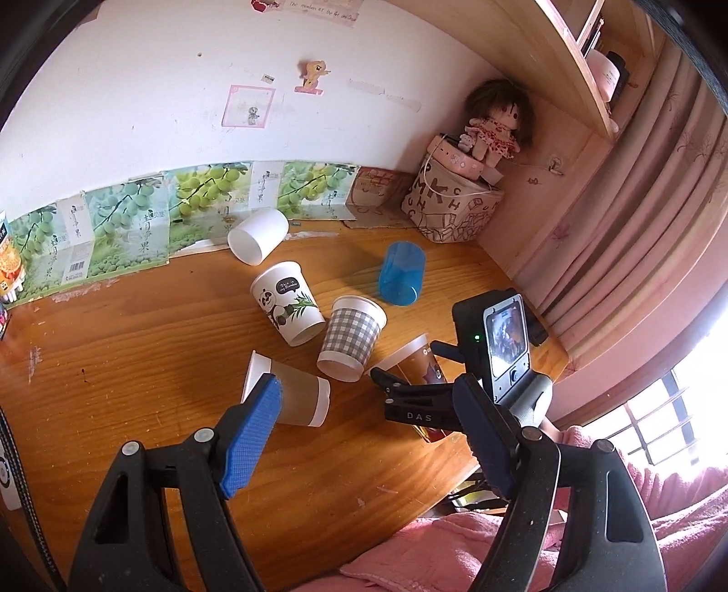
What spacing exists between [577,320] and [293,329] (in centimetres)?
65.7

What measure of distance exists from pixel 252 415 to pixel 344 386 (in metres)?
0.253

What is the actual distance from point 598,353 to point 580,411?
1.072ft

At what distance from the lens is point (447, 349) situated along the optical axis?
1.092ft

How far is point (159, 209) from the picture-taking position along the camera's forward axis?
1.186ft

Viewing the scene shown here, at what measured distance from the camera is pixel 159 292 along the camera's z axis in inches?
12.32

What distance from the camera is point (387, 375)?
27.6 centimetres

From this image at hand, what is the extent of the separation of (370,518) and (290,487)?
0.091 metres

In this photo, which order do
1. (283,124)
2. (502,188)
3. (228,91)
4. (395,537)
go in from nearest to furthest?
(395,537), (228,91), (283,124), (502,188)

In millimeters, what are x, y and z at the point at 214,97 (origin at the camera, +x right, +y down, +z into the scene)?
(-218, -299, 278)

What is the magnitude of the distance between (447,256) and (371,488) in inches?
19.61

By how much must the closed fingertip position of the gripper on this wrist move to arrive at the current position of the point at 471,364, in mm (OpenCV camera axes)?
(81, 11, 68)

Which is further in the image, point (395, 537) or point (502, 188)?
point (502, 188)

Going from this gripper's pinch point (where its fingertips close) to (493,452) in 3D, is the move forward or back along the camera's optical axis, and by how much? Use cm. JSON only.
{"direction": "back", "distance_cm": 6.2}

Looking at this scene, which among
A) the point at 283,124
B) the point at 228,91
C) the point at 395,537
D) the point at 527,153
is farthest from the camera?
the point at 527,153

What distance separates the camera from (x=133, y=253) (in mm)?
326

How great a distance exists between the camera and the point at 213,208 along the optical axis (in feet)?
1.418

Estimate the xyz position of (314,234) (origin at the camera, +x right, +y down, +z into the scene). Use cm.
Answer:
(-9.3, -12.8, 49.6)

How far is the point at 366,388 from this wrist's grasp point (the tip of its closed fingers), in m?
0.220

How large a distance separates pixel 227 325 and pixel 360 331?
0.170 m

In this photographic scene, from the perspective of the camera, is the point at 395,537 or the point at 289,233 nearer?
the point at 395,537

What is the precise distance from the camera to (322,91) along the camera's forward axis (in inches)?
14.03

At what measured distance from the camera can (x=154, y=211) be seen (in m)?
0.359

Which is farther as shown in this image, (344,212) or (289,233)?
(344,212)

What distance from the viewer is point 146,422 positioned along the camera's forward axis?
0.212 m

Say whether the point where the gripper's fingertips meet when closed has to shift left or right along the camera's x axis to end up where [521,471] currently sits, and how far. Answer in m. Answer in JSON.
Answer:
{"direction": "right", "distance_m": 0.042}

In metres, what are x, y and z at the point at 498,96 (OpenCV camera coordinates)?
(0.288, -0.447, 0.427)
